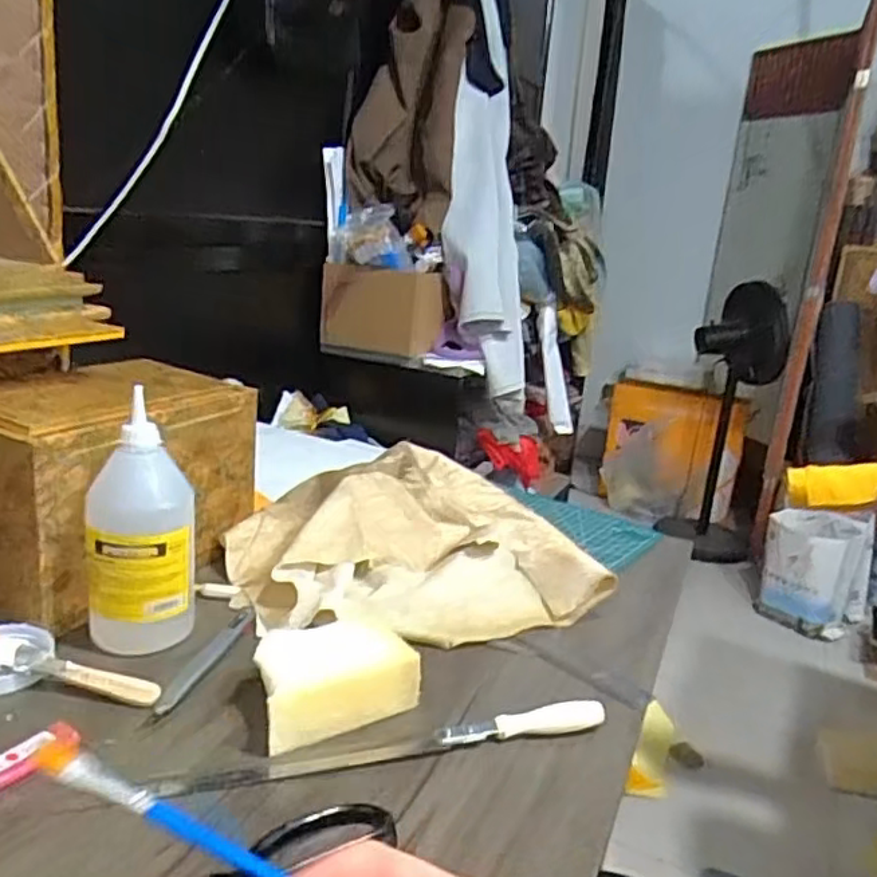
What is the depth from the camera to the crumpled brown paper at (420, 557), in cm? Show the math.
Edges: (224, 549), (618, 577)
Real span across the view ≈ 40.0 cm
Span in pixels = sqrt((618 - 224)^2 + (577 - 549)^2) = 395 px
Focal length ≈ 770 px
Distance from the camera = focal length * real span / span in pixels = 770 * 40.0 / 395 = 78.0 cm
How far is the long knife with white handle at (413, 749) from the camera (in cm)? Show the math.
Edges: (148, 784), (605, 713)
Real span across the view ≈ 30.3 cm
Span in pixels = sqrt((605 - 148)^2 + (784 - 713)^2) = 462 px
Distance from the camera = focal length * real span / span in pixels = 770 * 30.3 / 462 = 50.5 cm
